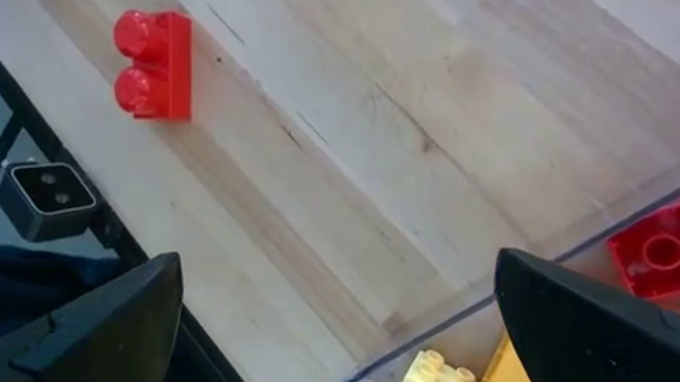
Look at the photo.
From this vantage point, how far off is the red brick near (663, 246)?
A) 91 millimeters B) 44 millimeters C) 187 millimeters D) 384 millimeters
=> C
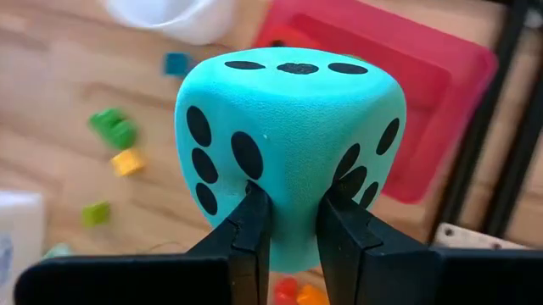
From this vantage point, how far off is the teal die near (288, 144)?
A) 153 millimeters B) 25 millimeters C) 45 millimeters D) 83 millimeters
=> D
